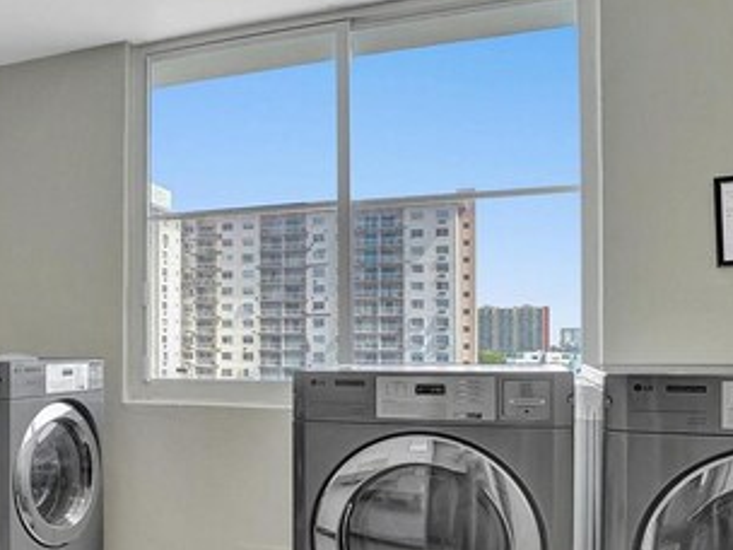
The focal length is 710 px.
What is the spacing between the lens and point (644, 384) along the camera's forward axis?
176cm

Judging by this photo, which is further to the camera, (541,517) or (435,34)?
(435,34)

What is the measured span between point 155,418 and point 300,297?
0.81m

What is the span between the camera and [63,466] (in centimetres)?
263

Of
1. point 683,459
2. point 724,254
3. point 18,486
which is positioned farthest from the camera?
point 724,254

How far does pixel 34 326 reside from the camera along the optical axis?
3.10 m

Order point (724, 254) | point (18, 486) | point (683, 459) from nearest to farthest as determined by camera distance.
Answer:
point (683, 459) → point (18, 486) → point (724, 254)

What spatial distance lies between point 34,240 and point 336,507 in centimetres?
213

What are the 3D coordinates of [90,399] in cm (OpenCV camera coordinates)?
(-112, 50, 271)

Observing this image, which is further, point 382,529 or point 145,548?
point 145,548

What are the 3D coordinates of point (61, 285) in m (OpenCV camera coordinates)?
(-1.42, 0.05, 3.10)

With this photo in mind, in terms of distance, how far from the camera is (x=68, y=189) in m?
3.13

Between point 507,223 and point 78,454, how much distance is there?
1921 millimetres

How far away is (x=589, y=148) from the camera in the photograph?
2.88 metres

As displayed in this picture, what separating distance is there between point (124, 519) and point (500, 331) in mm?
1748

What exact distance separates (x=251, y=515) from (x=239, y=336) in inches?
29.6

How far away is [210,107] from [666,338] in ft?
6.65

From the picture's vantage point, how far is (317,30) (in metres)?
3.10

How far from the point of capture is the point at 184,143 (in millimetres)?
3199

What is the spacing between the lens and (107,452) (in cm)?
297

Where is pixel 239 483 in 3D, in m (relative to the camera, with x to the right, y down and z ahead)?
(-0.53, 0.86, 2.86)

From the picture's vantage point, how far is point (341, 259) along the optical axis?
9.85ft

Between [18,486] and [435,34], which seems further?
[435,34]
